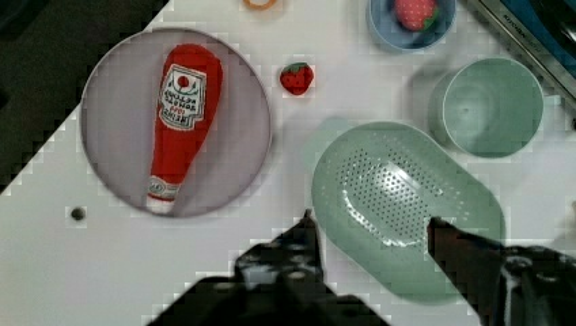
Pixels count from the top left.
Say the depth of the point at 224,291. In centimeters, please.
10
